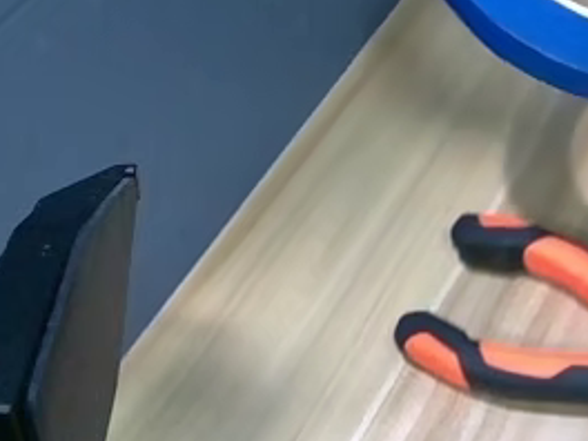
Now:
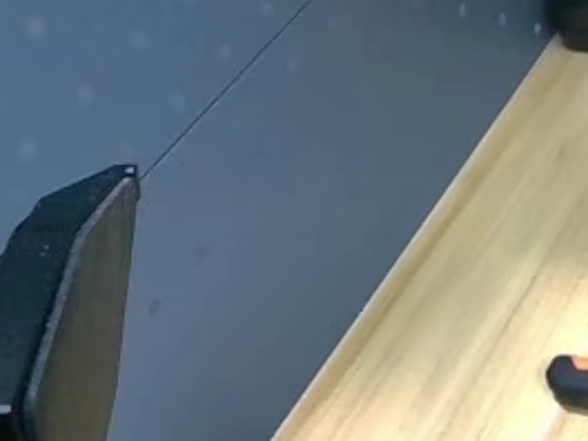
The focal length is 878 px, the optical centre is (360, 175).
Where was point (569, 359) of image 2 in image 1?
[474, 218]
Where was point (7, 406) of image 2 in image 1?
on the gripper
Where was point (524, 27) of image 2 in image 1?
out of view
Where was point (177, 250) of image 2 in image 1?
[64, 90]
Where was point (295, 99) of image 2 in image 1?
out of view
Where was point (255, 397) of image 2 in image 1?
[150, 255]
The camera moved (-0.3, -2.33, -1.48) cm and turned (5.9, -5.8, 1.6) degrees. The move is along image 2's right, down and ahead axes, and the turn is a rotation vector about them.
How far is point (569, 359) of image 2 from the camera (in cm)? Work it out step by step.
Match in image 1: (474, 218)
Lens distortion: small
Corrected for the turn = (474, 218) rotated by (-5.9, 5.8, -1.6) degrees = (570, 307)
Shift in y = 307 - 359 = -52 px
Pixels from centre = 307 - 175 = 132 px
Depth = (focal length × move down - pixels from centre × move ahead) / shift = (878 × (-2.33) - 132 × (-1.48)) / (-52) = (-2045.74 - (-195.36)) / (-52) = -1850.38 / (-52) = 35.6 cm
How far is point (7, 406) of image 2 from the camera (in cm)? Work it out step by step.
Match in image 1: it moves with the camera, so can't triangulate
Depth by eye ≈ 7.8 cm
